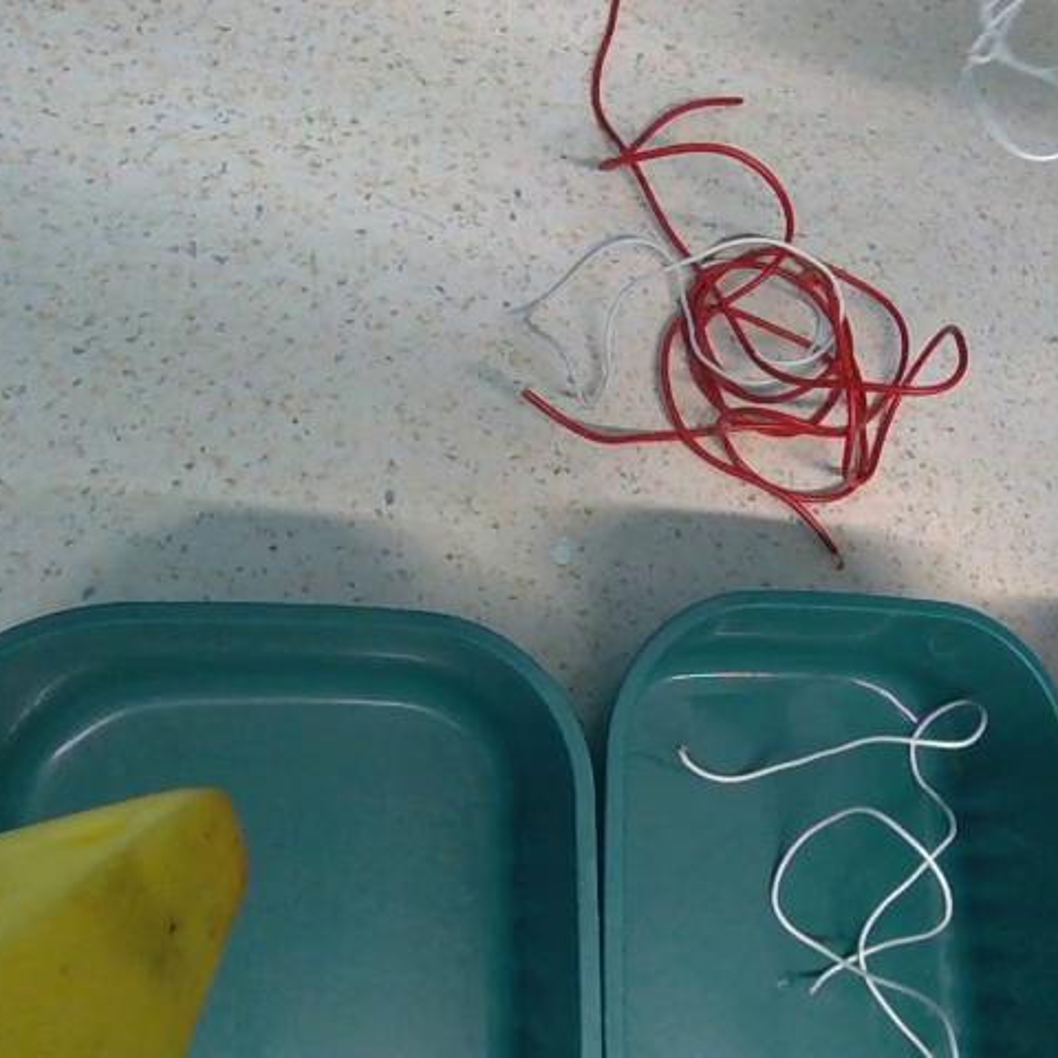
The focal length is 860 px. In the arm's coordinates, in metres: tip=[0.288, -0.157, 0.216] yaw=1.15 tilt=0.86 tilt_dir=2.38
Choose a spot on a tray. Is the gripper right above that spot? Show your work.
Tray: at (397, 754)
Going straight down, the gripper lands at: (438, 824)
Error right in the image: about -0.015 m
Error up in the image: about 0.021 m
Image right, in the arm's axes = (cos(yaw), sin(yaw)) = (cos(1.15), sin(1.15)) = (0.408, 0.913)
Image up, in the arm's axes = (-sin(yaw), cos(yaw)) = (-0.913, 0.408)
Move = error right * image right + error up * image up = -0.015 * (0.408, 0.913) + 0.021 * (-0.913, 0.408) = (-0.025, -0.005) m
New position = tip + move = (0.288, -0.157) + (-0.025, -0.005) = (0.263, -0.162) m
Length of the move = sqrt((-0.025)^2 + (-0.005)^2) = 0.025 m
Lined up (within 0.02 m)? 0.025 >= 0.02, so no
